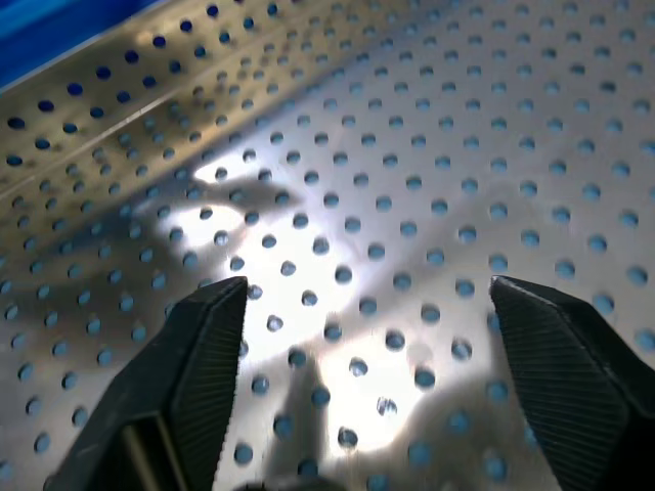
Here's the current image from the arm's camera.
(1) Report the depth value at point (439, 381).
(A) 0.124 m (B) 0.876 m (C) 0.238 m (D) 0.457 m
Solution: (A) 0.124 m
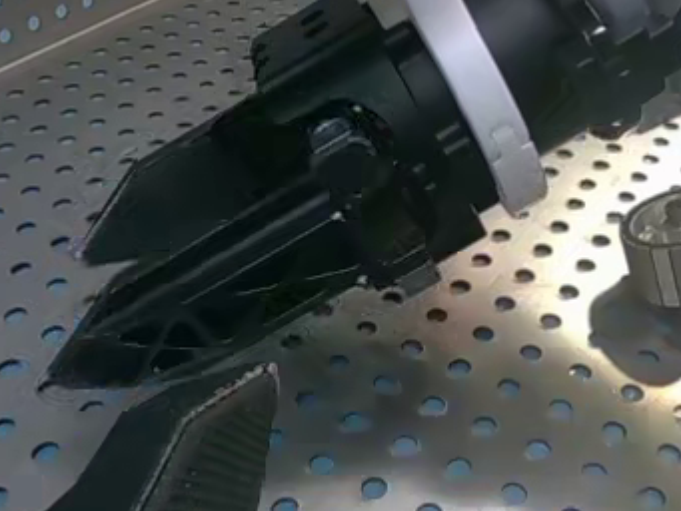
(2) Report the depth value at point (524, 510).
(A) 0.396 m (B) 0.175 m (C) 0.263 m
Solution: (B) 0.175 m
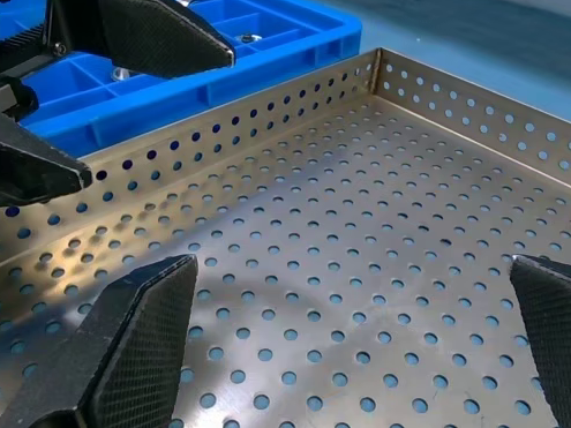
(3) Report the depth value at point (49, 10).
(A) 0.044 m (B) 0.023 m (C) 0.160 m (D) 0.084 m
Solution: (C) 0.160 m
